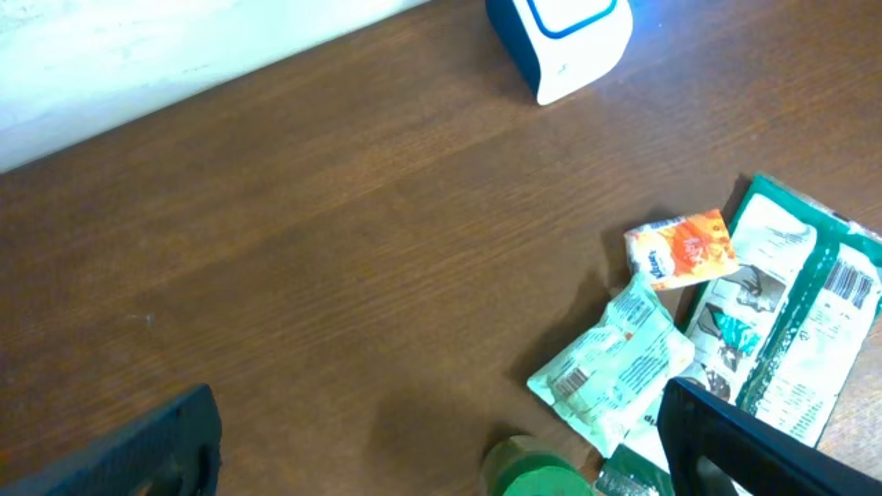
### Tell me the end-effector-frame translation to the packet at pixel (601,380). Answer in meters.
right 0.121 m, down 0.167 m and forward 0.191 m

